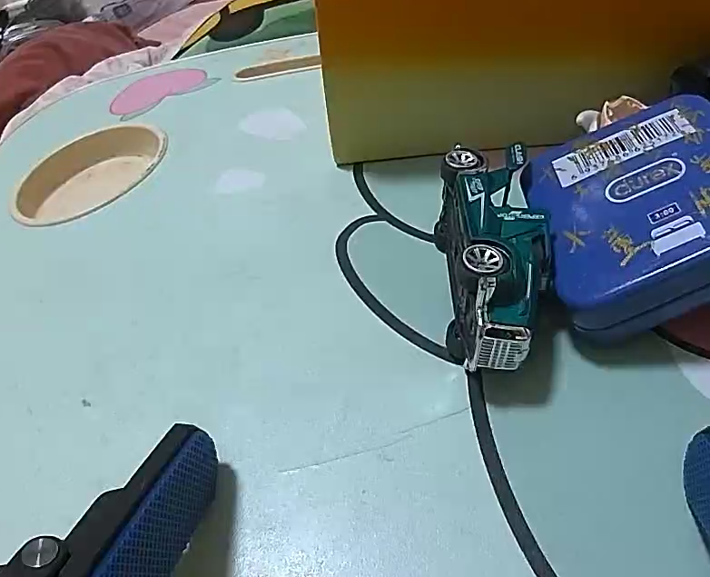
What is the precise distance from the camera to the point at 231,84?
0.275 m

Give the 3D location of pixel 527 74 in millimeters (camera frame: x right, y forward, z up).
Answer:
(59, 181, 76)

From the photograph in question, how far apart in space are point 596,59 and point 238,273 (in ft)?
0.475

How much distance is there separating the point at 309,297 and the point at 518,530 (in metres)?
0.084

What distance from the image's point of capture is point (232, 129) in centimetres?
23.7

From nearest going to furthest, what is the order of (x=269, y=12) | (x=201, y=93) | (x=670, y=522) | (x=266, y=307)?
1. (x=670, y=522)
2. (x=266, y=307)
3. (x=201, y=93)
4. (x=269, y=12)

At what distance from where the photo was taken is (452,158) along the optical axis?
0.481ft

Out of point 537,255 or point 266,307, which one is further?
point 266,307

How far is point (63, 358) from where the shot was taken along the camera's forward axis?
0.491 feet

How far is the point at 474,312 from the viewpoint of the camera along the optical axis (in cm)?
11.4

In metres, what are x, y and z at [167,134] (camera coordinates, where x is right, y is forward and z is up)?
(-0.088, 0.242, 0.070)

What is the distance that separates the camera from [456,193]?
0.453 ft

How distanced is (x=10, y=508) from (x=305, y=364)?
0.089 m

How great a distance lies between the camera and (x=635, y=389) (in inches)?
4.72

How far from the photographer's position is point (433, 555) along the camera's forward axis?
10.0 centimetres

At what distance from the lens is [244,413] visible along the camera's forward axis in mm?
130

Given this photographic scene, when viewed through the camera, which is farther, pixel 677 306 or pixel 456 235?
pixel 456 235

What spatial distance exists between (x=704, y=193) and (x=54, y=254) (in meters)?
0.209

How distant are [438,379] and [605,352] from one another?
4.3cm

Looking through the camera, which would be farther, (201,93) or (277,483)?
(201,93)

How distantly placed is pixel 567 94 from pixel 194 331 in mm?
153

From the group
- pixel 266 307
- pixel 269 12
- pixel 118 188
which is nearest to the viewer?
pixel 266 307

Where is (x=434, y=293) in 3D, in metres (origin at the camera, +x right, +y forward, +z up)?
(0.022, 0.151, -0.002)
